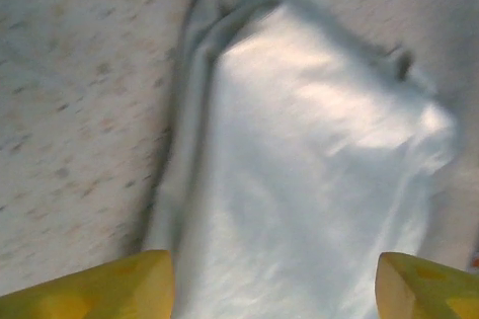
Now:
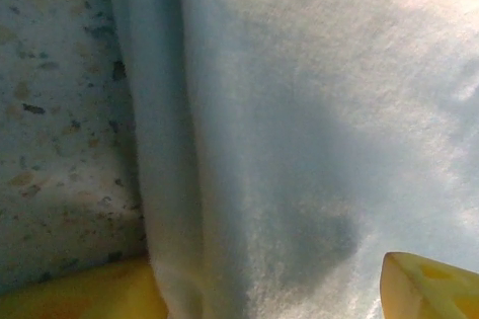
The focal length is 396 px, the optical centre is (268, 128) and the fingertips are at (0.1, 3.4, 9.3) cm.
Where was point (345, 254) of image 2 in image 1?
[262, 228]
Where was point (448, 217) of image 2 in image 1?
[323, 229]
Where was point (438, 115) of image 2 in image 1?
[316, 160]
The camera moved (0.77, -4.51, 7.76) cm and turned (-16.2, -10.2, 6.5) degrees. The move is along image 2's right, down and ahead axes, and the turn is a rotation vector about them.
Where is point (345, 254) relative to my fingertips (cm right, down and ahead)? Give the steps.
Same point in image 1: (262, 228)
Lens distortion: small
Corrected for the turn = (262, 228) rotated by (16.2, 10.2, -6.5) degrees = (337, 111)
Parallax in y = 111 − 254 = -143 px
Pixels from centre = 111 − 128 = -17 px
Depth = (focal length × move down − pixels from centre × move ahead) / parallax = (396 × (-4.51) − (-17) × 7.76) / (-143) = (-1785.96 − (-131.92)) / (-143) = -1654.04 / (-143) = 11.6 cm
Right of the camera = (x − centre x) × depth / focal length = (345 − 268) × 11.6 / 396 = 2.3 cm
Down from the camera = (y − centre y) × depth / focal length = (254 − 128) × 11.6 / 396 = 3.7 cm
From the fingertips = (right, down, depth) − fingertips = (2.3, 3.7, 11.6) − (0.1, 3.4, 9.3) = (2.2, 0.3, 2.3) cm
Would closing now pinch that exact spot? no
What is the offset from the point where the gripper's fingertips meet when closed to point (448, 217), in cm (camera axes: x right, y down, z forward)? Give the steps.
Same point in image 1: (323, 229)
Lens distortion: small
Corrected for the turn = (323, 229) rotated by (16.2, 10.2, -6.5) degrees = (400, 106)
Parallax in y = 106 − 217 = -111 px
Pixels from centre = 106 − 128 = -22 px
Depth = (focal length × move down − pixels from centre × move ahead) / parallax = (396 × (-4.51) − (-22) × 7.76) / (-111) = (-1785.96 − (-170.72)) / (-111) = -1615.24 / (-111) = 14.6 cm
Right of the camera = (x − centre x) × depth / focal length = (448 − 268) × 14.6 / 396 = 6.6 cm
Down from the camera = (y − centre y) × depth / focal length = (217 − 128) × 14.6 / 396 = 3.3 cm
From the fingertips = (right, down, depth) − fingertips = (6.6, 3.3, 14.6) − (0.1, 3.4, 9.3) = (6.5, -0.1, 5.3) cm
Would closing now pinch that exact spot? no
